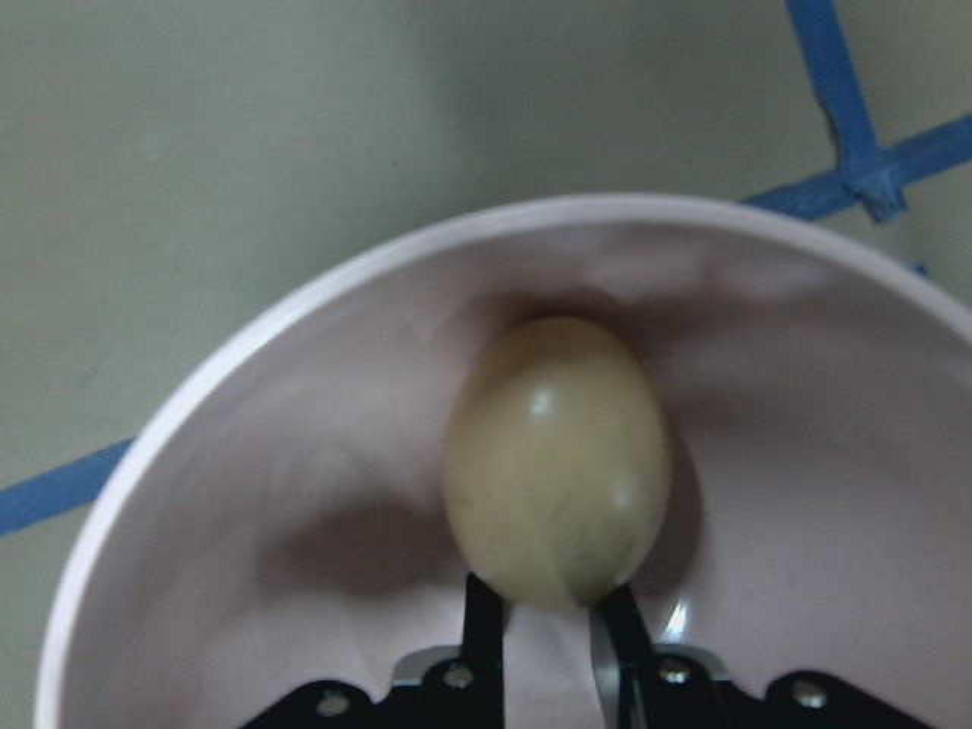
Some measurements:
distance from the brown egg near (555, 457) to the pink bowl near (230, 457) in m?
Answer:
About 0.071 m apart.
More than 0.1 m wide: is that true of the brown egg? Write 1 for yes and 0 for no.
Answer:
0
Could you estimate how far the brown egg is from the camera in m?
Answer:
About 0.140 m.
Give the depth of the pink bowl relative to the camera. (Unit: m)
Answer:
I'd estimate 0.154 m.
